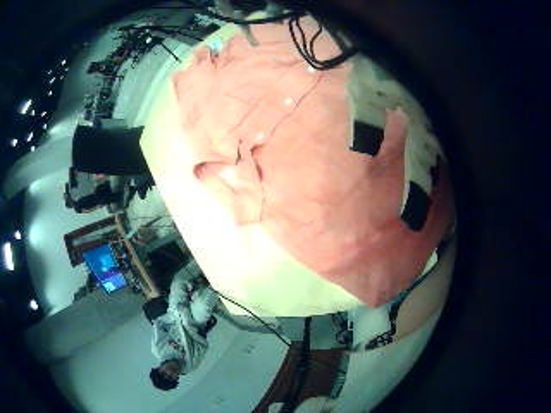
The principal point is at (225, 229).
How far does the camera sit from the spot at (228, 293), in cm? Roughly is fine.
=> About 39 centimetres
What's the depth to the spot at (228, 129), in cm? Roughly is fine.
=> About 21 centimetres
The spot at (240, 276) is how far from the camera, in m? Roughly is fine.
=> About 0.32 metres
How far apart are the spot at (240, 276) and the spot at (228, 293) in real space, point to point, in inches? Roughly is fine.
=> About 4 inches
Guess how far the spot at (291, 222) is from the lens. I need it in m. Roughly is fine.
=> About 0.19 metres
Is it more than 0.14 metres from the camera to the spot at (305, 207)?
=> Yes
